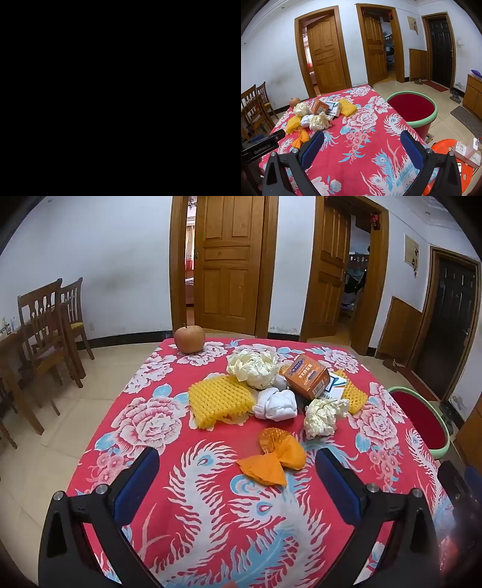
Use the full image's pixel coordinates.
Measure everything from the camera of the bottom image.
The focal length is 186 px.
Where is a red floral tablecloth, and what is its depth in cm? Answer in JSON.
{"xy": [210, 512], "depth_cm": 14.5}
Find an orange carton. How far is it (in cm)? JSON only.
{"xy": [307, 377], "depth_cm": 23.5}
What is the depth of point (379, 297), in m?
1.450
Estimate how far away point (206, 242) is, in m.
1.511
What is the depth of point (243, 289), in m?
1.750
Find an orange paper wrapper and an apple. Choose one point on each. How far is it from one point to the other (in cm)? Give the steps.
Orange paper wrapper: pixel (274, 458), depth ≈ 18.1 cm
Apple: pixel (189, 339), depth ≈ 37.0 cm
Difference in the image plane ≈ 23.1 cm
Depth difference = 37.0 - 18.1 = 18.9 cm
Total distance = √(difference in the image plane² + depth difference²) = √(23.1² + 18.9²) = 29.8 cm
